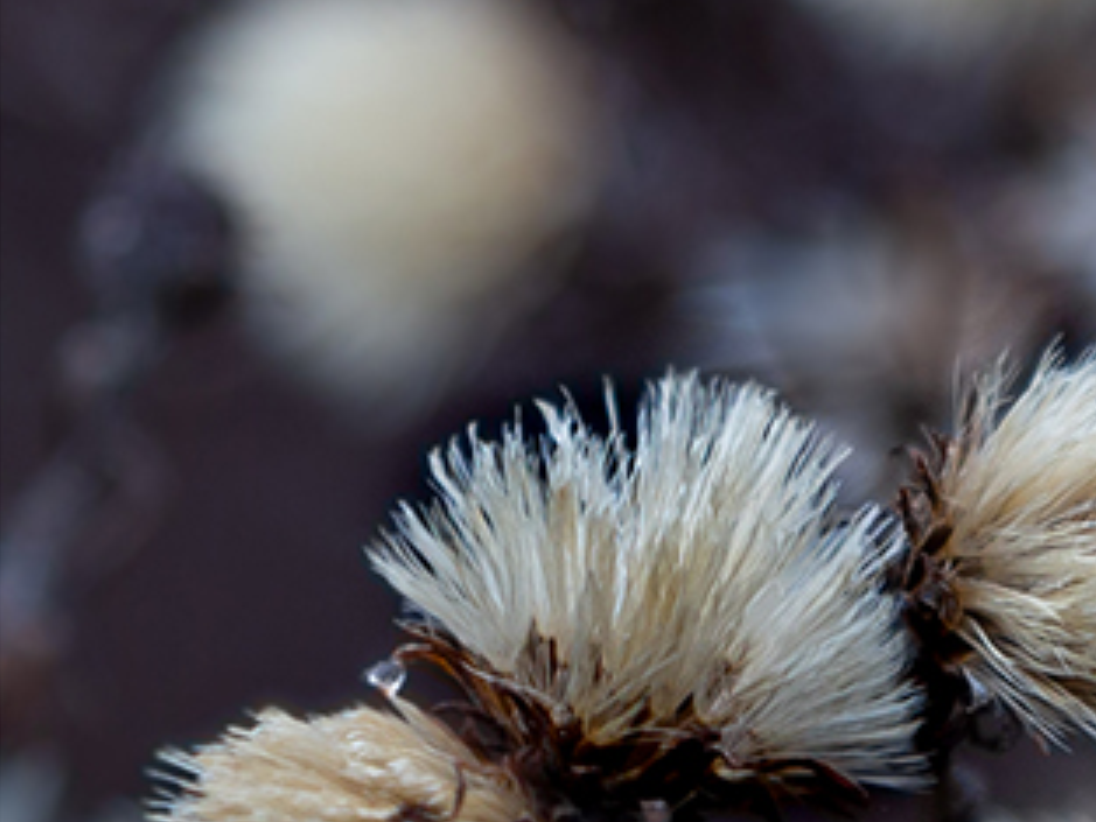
Query: How wide do my fingers need to spread to hold the fluffy white seedhead at pixel (x=674, y=582)? Tell me briefly.
Result: Maybe 1.6 centimeters.
Query: distance camera the fluffy white seedhead at pixel (x=674, y=582)
Answer in a sentence.
Result: The camera is 8.7 centimeters from the fluffy white seedhead at pixel (x=674, y=582).
